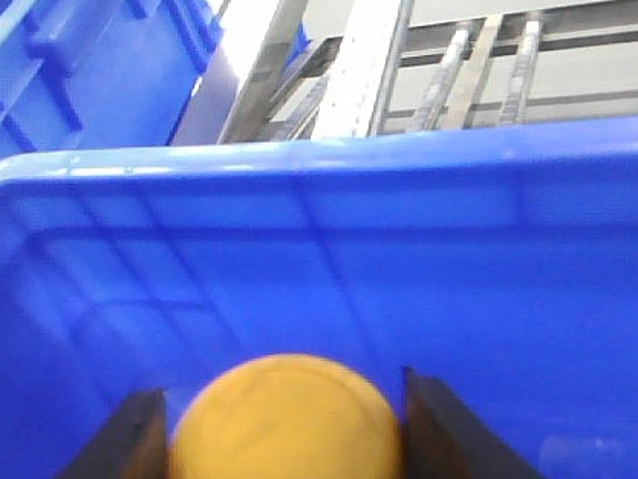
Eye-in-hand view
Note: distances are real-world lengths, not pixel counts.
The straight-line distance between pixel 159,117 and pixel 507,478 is 48.4 centimetres.
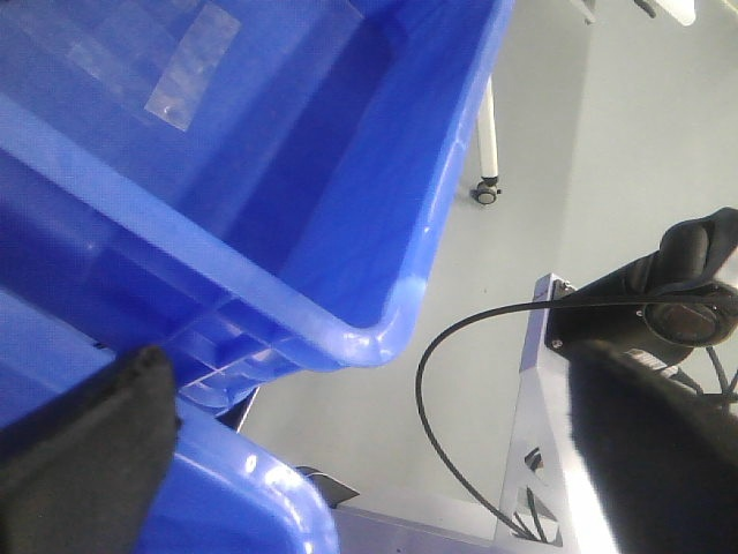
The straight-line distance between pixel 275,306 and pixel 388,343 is 4.9 centimetres.
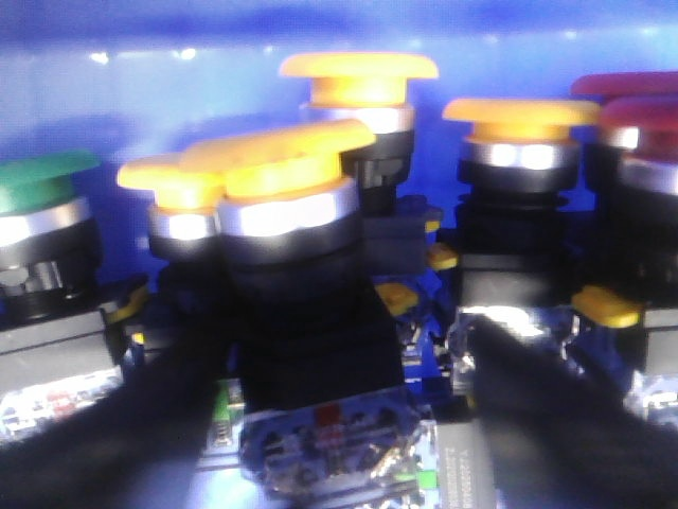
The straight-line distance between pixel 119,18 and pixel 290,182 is 9.3 centimetres.
